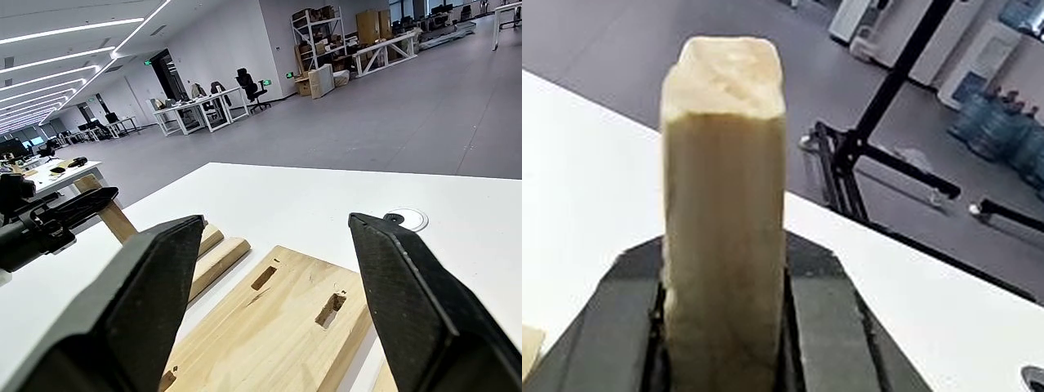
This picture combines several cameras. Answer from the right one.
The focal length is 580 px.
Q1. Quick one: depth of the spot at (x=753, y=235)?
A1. Around 6.3 cm.

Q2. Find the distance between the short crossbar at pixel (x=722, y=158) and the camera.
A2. Around 6.1 cm.

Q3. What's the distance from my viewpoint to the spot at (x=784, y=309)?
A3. Around 7.2 cm.

